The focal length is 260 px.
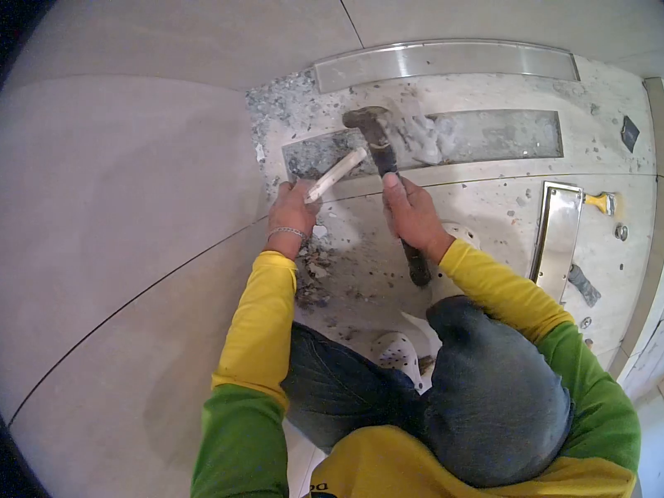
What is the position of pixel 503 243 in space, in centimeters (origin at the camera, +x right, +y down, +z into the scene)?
(36.0, -1.3, 45.5)

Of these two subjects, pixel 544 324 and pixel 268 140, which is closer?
pixel 544 324

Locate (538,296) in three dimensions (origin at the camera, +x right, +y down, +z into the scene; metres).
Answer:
(0.275, 0.064, 0.259)

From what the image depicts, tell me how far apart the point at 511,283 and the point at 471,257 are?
7.0 cm

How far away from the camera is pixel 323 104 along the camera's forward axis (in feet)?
1.50

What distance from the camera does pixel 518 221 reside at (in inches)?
16.89

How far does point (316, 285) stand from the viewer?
61.3 centimetres

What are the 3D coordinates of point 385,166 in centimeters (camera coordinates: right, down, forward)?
(6.8, -10.8, 31.6)

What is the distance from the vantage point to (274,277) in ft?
1.12

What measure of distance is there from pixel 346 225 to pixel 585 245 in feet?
1.96

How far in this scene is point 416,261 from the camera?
420 mm

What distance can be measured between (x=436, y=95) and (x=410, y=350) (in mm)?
579

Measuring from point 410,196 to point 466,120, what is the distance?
27.8cm

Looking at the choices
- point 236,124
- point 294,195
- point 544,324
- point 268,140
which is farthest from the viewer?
point 268,140

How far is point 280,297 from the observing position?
1.126 ft

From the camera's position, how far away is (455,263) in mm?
323

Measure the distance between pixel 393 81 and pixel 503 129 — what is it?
9.81 inches

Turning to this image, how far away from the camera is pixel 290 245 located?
38.0 centimetres

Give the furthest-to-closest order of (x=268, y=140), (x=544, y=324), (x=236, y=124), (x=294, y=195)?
(x=268, y=140) > (x=236, y=124) > (x=294, y=195) > (x=544, y=324)

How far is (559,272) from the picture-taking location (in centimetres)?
40.0

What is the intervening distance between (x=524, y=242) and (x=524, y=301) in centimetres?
24.9

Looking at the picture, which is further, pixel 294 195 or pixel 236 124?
pixel 236 124
